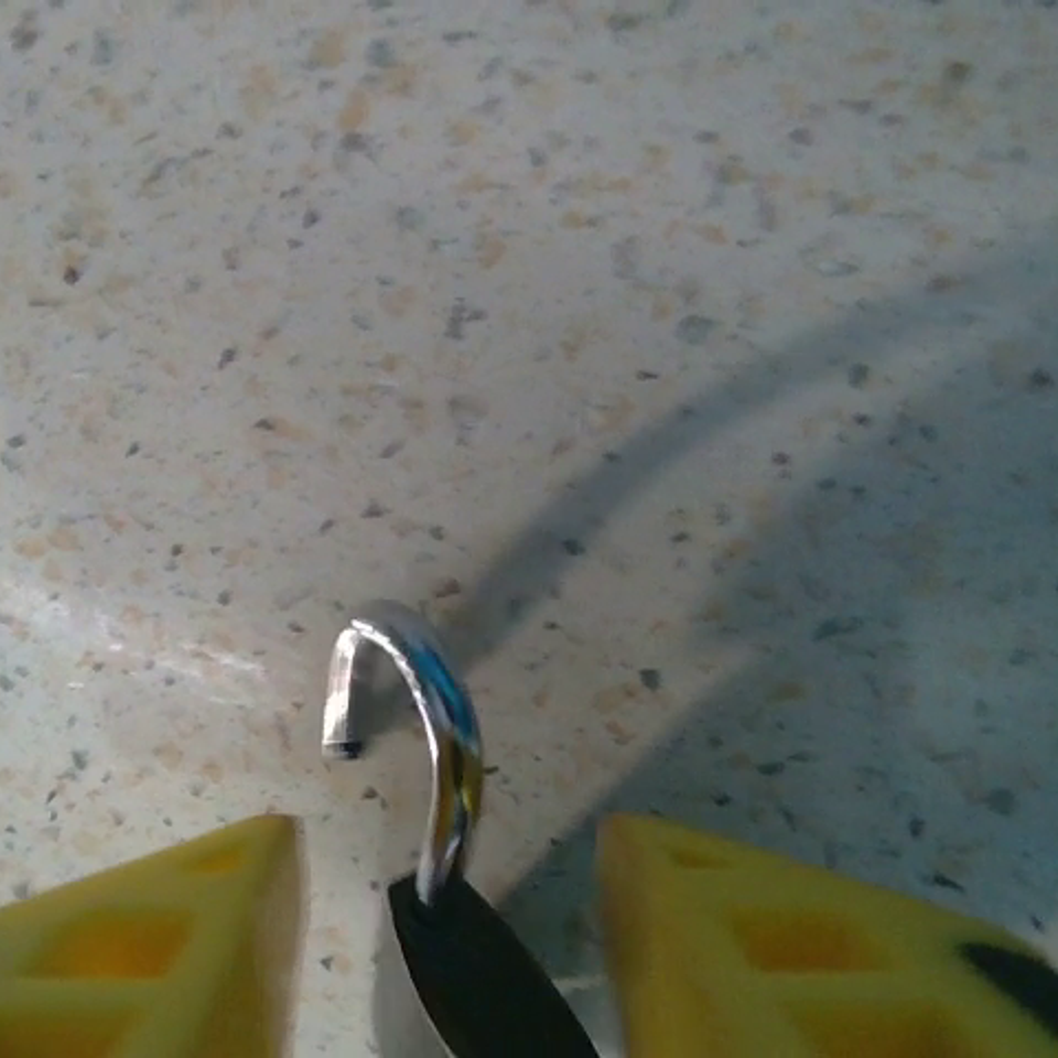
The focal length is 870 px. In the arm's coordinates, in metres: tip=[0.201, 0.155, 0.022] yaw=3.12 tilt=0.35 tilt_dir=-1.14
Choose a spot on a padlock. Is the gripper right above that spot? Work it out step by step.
Padlock: pixel (463, 990)
Going straight down, the gripper lands at: (452, 858)
Offset right in the image ≈ 0.003 m
Offset up in the image ≈ -0.006 m
Image right, in the arm's axes = (cos(yaw), sin(yaw)) = (cos(3.12), sin(3.12)) = (-1.000, 0.022)
Image up, in the arm's axes = (-sin(yaw), cos(yaw)) = (-0.022, -1.000)
Move = offset right × image right + offset up × image up = 0.003 × (-1.000, 0.022) + (-0.006) × (-0.022, -1.000) = (-0.003, 0.006) m
New position = tip + move = (0.201, 0.155) + (-0.003, 0.006) = (0.198, 0.161) m
Length of the move = √((-0.003)² + 0.006²) = 0.007 m
Lined up (within 0.02 m)? 0.007 < 0.02, so yes
